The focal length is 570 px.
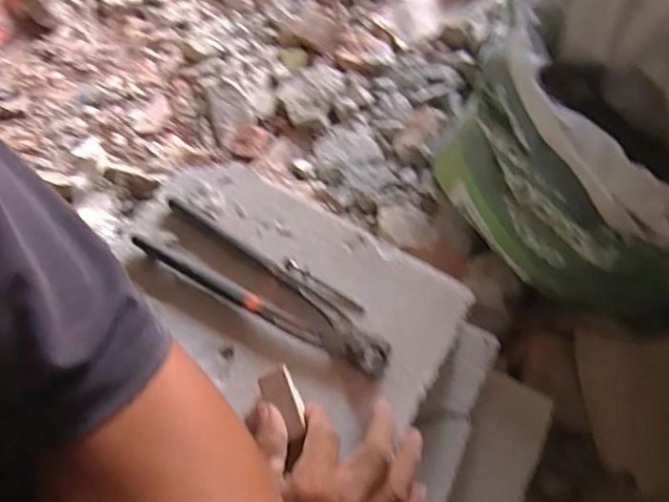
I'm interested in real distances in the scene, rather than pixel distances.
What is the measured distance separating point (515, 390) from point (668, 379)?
0.592 ft

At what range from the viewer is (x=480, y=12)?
84.8 centimetres

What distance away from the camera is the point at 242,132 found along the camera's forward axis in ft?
2.632

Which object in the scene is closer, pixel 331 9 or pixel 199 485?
pixel 199 485

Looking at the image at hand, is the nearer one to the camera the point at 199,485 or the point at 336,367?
the point at 199,485

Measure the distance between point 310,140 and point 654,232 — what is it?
0.452 meters

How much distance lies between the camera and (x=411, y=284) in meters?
0.444

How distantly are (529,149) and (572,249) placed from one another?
4.17 inches

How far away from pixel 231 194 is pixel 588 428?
0.441 metres

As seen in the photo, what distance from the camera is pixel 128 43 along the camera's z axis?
0.908 metres

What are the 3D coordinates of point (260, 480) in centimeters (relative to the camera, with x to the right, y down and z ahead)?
(-3.2, 9.8, 24.2)

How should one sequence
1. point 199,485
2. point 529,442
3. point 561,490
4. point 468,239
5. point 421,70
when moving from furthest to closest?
point 421,70, point 468,239, point 561,490, point 529,442, point 199,485

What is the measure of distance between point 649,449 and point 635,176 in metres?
0.289

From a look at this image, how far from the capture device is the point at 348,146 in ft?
2.587

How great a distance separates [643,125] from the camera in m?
0.610

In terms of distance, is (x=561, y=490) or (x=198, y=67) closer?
(x=561, y=490)

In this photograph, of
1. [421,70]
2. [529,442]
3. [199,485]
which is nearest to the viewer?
[199,485]

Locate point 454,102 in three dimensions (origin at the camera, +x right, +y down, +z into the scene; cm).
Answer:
(16.6, -20.5, 78.4)

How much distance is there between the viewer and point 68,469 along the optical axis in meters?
0.229

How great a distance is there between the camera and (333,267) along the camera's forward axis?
452mm

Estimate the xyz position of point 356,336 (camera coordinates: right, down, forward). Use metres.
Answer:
(0.016, 0.062, 0.412)

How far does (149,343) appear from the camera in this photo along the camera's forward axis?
0.790ft

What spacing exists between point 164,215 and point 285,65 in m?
0.460
